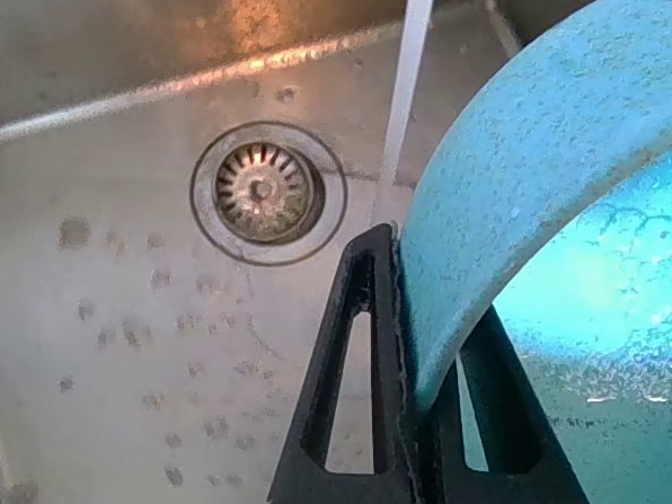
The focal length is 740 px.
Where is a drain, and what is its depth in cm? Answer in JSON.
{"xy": [268, 184], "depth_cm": 55.3}
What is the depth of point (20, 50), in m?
0.48
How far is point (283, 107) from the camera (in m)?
0.57
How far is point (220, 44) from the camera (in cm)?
54.4
